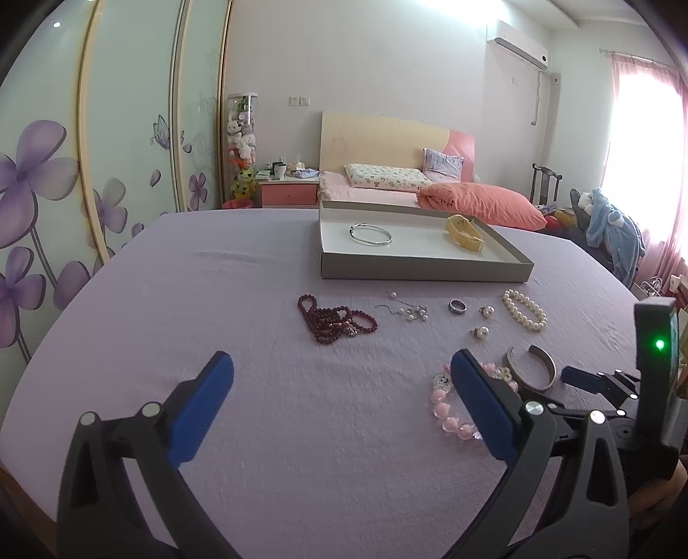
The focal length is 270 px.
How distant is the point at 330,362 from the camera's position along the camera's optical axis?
0.695 ft

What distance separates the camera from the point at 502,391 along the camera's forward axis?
2.86 inches

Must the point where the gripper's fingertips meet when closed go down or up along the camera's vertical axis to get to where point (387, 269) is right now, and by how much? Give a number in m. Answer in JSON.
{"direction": "up", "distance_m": 0.048}

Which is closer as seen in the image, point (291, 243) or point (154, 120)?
point (291, 243)

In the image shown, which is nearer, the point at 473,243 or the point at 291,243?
the point at 291,243

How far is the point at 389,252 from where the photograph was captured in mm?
383

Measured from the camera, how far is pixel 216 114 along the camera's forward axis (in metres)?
1.688

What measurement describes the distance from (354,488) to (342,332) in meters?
0.142

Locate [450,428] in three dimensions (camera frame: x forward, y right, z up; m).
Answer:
(0.157, 0.077, -0.106)

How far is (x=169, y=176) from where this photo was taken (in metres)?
1.183

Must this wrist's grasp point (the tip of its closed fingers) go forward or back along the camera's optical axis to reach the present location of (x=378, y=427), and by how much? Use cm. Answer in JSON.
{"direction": "forward", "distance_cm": 3.4}

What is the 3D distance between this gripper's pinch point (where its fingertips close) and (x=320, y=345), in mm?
100

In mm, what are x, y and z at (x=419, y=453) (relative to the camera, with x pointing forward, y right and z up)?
(147, 52, -118)

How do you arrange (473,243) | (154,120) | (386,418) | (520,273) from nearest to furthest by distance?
(386,418), (520,273), (473,243), (154,120)

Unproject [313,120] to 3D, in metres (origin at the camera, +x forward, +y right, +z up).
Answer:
(1.943, -0.255, 1.367)

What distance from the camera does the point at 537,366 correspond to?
0.212m

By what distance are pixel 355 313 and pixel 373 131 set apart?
2.189 metres

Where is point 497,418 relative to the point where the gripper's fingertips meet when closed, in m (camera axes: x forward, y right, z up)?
(-0.066, 0.049, -0.009)

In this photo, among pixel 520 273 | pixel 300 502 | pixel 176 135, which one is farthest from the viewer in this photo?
pixel 176 135

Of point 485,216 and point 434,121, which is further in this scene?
point 434,121

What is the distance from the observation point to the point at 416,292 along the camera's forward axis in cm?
30.7

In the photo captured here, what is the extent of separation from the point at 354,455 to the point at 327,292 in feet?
0.591

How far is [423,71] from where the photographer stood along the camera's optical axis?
5.760ft

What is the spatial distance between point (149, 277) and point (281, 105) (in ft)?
7.047

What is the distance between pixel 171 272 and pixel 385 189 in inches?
70.16

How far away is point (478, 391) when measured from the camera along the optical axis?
80 millimetres

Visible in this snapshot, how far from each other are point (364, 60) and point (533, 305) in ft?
7.776
